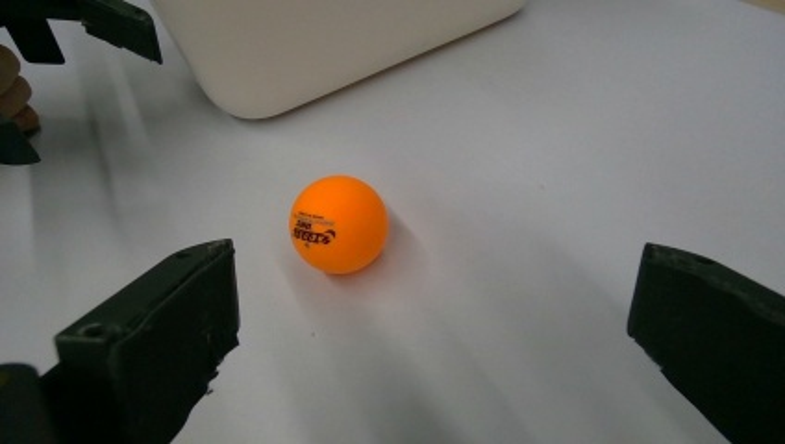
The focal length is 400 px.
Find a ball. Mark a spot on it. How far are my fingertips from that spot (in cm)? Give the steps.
Where the fingertips would meet: at (423, 245), depth ≈ 11.2 cm
Ball: at (337, 224), depth ≈ 14.8 cm
Ahead = object depth - fingertip depth = 14.8 - 11.2 = 3.6 cm
Right of the fingertips ≈ -2.9 cm
Down from the fingertips ≈ -0.5 cm
Total distance = √(ahead² + right² + down²) = √(3.6² + (-2.9)² + (-0.5)²) = 4.6 cm
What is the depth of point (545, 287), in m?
0.16
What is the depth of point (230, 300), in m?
0.07
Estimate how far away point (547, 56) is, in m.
0.27
